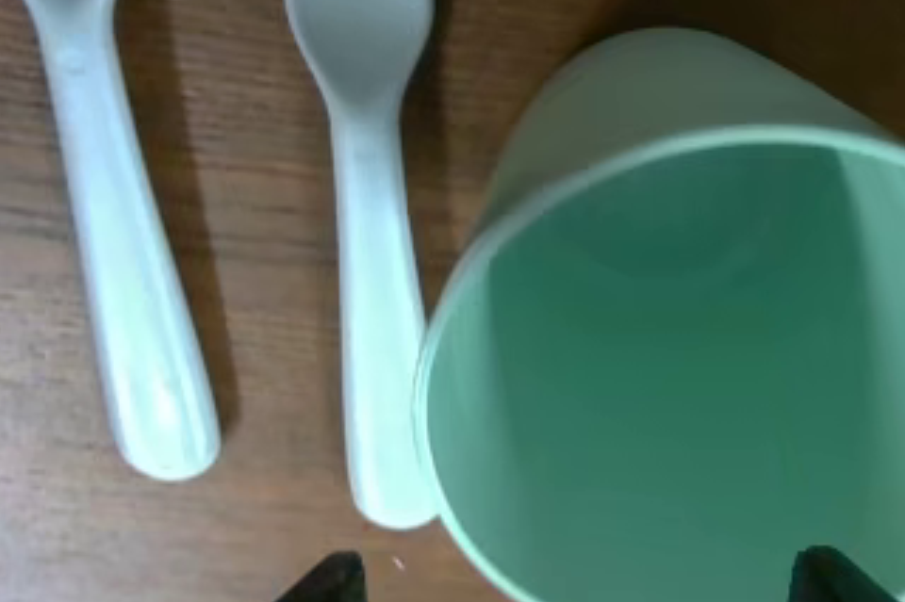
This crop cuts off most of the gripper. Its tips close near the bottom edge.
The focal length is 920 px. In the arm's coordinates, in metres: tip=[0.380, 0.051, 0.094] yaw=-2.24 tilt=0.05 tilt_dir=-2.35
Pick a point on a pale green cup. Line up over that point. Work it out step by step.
Pale green cup: at (742, 368)
Spot straight below the gripper: (566, 232)
Gap right in the picture ≈ 0.031 m
Gap up in the picture ≈ -0.015 m
Picture right, in the arm's axes = (cos(yaw), sin(yaw)) = (cos(-2.24), sin(-2.24)) = (-0.620, -0.784)
Picture up, in the arm's axes = (-sin(yaw), cos(yaw)) = (0.784, -0.620)
Move = gap right × picture right + gap up × picture up = 0.031 × (-0.620, -0.784) + (-0.015) × (0.784, -0.620) = (-0.031, -0.015) m
Target = tip + move = (0.380, 0.051) + (-0.031, -0.015) = (0.349, 0.036) m
Distance to move = √((-0.031)² + (-0.015)²) = 0.034 m
Lined up to begin with (within 0.02 m)? 0.034 ≥ 0.02, so no
